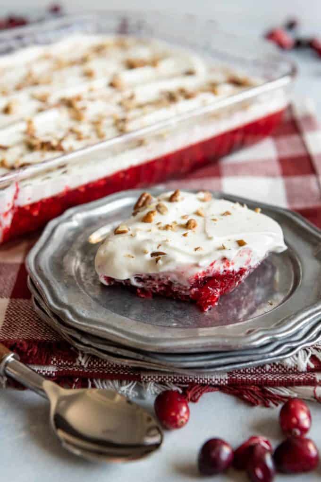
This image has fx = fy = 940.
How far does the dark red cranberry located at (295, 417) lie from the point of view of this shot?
It's about 41.5 centimeters away.
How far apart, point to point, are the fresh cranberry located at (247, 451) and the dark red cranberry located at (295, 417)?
Roughly 2.9 centimeters in a straight line.
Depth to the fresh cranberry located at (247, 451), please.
The camera is 40.1 centimeters from the fresh cranberry located at (247, 451).
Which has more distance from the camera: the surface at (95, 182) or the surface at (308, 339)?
The surface at (95, 182).
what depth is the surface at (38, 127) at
Roughly 58.8 centimeters.
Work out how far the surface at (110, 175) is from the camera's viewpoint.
Roughly 57.6 centimeters from the viewpoint.
